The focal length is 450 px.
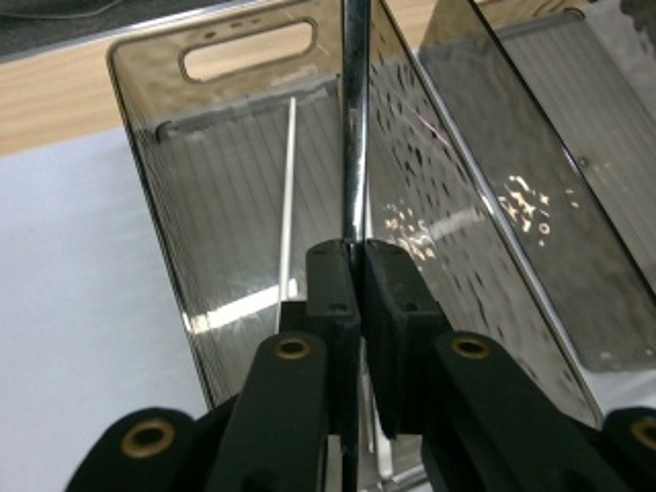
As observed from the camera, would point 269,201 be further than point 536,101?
Yes

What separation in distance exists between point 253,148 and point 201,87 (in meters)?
0.05

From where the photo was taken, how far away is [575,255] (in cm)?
24.9

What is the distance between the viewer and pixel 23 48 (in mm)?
1098

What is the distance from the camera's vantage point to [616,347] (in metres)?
0.24

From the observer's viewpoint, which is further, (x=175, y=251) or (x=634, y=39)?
(x=634, y=39)

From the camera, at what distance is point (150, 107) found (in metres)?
0.28

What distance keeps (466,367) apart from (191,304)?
0.18 metres

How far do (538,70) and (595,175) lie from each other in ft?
0.31

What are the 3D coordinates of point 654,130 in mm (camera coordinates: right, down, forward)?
(242, -86, 334)

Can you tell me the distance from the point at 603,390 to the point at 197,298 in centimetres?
25.0

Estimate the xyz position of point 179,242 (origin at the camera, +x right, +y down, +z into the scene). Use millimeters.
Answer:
(-83, -2, 247)

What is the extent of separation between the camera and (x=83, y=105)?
324 millimetres

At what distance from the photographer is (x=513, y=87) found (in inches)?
9.90

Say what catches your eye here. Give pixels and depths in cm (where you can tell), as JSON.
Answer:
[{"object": "thin pale stick", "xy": [288, 195], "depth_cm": 28.5}, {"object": "thin shiny metal rod", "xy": [351, 124]}]

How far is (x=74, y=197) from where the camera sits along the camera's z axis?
0.28 m

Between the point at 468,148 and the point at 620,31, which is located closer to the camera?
the point at 468,148

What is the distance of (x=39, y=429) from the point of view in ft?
0.78
